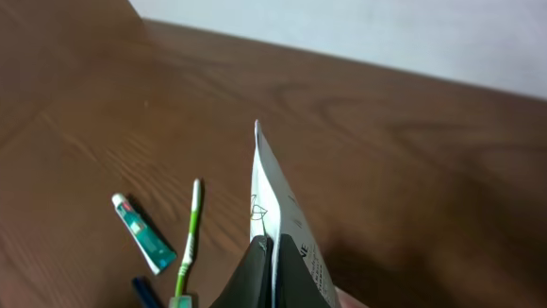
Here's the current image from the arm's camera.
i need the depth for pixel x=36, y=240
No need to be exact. 19 in.
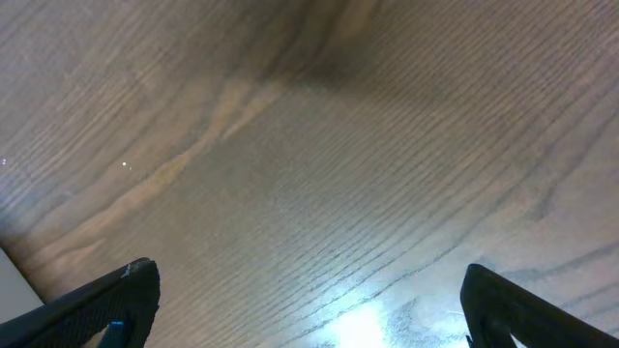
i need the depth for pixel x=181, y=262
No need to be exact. 10 in.
